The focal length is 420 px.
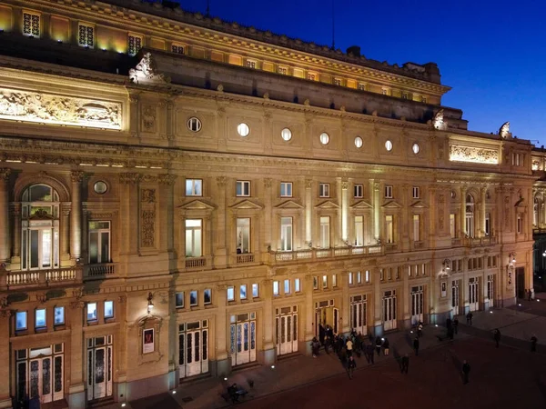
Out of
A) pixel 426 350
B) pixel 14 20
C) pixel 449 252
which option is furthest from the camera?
pixel 449 252

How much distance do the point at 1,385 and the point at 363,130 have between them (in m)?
30.0

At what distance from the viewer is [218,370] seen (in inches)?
1108

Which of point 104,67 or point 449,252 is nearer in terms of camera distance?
point 104,67

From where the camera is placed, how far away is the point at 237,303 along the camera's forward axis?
2922 centimetres

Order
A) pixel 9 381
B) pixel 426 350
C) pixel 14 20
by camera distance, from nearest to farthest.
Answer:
1. pixel 9 381
2. pixel 14 20
3. pixel 426 350

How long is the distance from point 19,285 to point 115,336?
6.30 metres

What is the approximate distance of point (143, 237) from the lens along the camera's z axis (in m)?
25.8

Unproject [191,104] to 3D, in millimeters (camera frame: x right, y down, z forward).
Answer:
(-5380, -6582, 27734)

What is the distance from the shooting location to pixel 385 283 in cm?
3666

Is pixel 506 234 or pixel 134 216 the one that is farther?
pixel 506 234

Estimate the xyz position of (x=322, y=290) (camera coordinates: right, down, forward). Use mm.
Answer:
(3898, 6759, 33000)

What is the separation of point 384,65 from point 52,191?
32381mm

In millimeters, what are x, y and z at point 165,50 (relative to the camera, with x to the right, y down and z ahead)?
(-7757, -11096, 30203)

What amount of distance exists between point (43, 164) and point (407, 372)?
26.2 metres

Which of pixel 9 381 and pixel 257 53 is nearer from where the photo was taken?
pixel 9 381

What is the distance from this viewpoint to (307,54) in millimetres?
36031

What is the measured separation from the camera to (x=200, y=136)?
28.1 metres

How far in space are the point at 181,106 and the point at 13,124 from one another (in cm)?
963

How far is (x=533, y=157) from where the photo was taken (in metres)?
57.1

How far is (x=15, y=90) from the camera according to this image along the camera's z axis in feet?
73.4

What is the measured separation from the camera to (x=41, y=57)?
2594cm

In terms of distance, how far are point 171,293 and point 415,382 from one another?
16.7m
